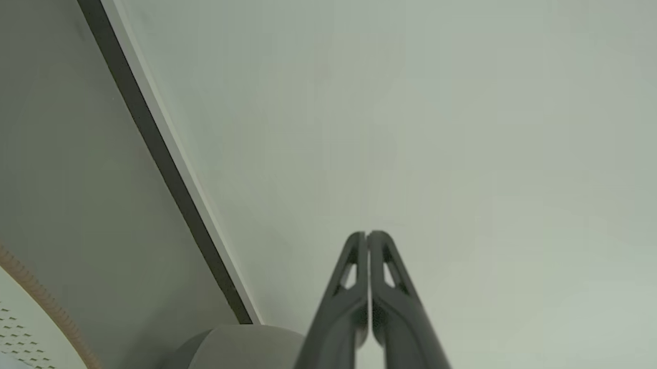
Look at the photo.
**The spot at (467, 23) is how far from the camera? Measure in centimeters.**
53.5 centimeters

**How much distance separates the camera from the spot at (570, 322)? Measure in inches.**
32.3 inches

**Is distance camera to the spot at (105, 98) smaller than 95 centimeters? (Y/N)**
Y

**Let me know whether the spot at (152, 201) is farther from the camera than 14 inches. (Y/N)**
Y

